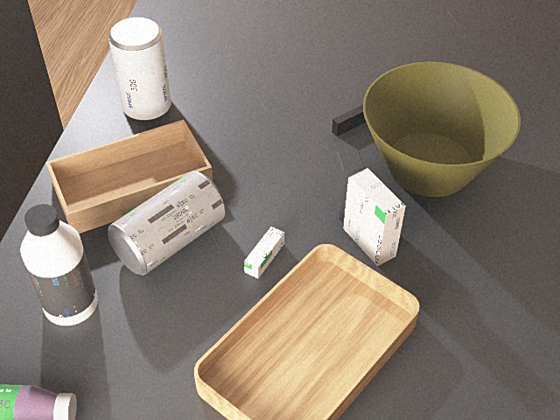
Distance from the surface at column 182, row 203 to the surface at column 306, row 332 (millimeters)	194 millimetres
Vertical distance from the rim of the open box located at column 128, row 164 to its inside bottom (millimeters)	32 millimetres
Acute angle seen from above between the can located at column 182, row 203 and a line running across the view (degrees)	45 deg
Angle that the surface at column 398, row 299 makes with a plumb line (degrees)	2 deg
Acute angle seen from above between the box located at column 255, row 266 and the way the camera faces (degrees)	30 deg
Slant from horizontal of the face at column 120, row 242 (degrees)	90 deg
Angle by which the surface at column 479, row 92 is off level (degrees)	68 deg
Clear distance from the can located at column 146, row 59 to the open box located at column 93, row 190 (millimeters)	52 millimetres
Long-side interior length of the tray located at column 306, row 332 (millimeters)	211 millimetres
